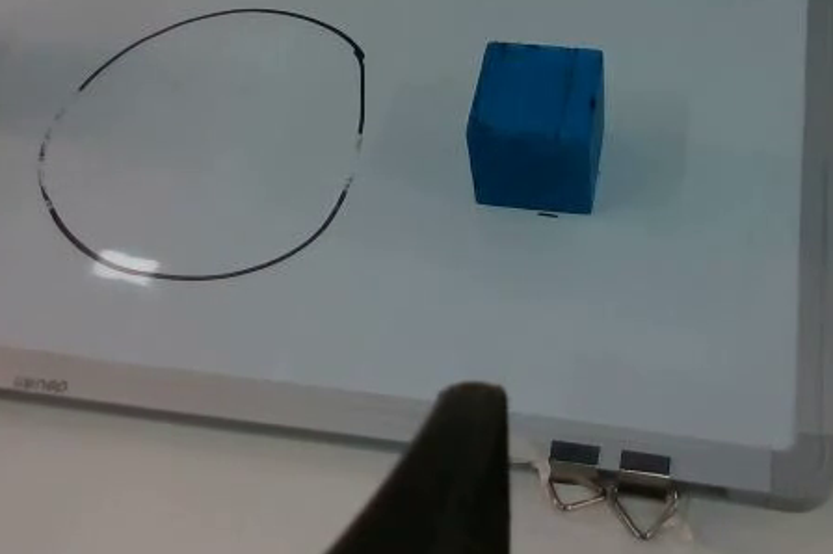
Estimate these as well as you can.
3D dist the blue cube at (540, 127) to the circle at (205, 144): 6 inches
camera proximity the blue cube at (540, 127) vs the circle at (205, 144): the blue cube
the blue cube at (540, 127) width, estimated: 2 inches
